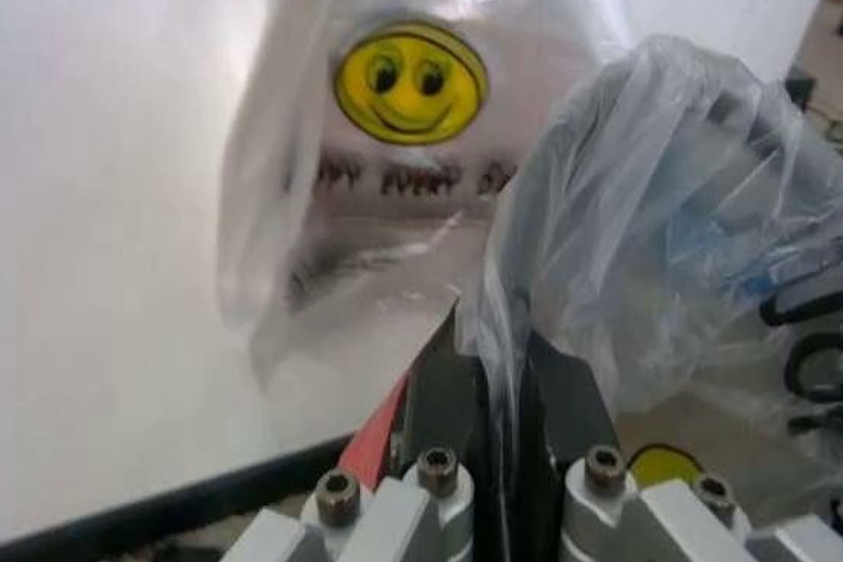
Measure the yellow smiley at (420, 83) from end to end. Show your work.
Real span ≈ 11.2 cm
Endpoints: (334, 83), (486, 83)
Span in the image = 486 - 334 = 152 px
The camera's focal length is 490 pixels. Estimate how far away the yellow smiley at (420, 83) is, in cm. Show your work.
Depth = focal length * real span / span in the image = 490 * 11.2 / 152 = 36.1 cm
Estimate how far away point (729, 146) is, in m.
0.165
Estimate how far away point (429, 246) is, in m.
0.430
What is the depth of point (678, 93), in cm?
14.7
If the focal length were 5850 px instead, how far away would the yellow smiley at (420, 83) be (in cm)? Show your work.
Depth = focal length * real span / span in the image = 5850 * 11.2 / 152 = 431.1 cm
